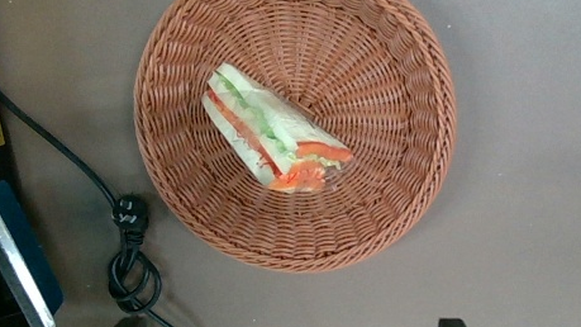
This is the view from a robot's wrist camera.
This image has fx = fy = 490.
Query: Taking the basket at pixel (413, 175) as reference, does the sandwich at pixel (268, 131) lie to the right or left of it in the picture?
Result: left
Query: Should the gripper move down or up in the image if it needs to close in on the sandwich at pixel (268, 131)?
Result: up
